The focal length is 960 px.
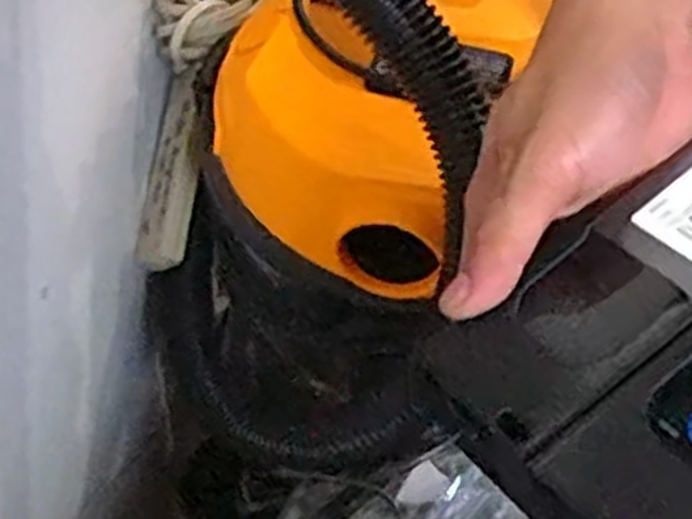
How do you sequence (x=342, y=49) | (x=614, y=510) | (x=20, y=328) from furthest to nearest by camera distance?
(x=342, y=49) > (x=20, y=328) > (x=614, y=510)

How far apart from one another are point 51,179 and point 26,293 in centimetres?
6.9

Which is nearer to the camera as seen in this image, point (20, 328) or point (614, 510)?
point (614, 510)

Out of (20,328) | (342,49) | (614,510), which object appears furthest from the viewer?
(342,49)

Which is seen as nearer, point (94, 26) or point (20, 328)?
point (20, 328)

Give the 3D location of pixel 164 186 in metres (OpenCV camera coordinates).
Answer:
(-0.136, -0.055, 0.711)

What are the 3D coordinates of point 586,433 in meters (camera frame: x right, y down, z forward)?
(0.076, 0.055, 0.305)

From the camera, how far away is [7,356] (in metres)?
0.483

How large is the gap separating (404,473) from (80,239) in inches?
9.60

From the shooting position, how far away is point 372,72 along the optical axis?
549mm

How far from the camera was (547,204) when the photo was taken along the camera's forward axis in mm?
326

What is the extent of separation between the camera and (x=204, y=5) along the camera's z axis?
0.664 m

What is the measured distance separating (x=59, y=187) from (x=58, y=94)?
53mm

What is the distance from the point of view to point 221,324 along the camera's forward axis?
28.18 inches

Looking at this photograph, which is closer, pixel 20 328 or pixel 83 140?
pixel 20 328

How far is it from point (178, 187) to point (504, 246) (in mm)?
417

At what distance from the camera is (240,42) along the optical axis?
618 millimetres

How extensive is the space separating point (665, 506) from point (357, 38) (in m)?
0.354

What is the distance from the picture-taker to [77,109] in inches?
22.40

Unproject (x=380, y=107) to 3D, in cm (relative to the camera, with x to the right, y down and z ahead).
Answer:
(1.9, -8.6, 53.9)

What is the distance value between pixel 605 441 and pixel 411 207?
22.9 cm

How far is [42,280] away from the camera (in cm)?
52.8

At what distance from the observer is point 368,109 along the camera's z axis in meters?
0.540
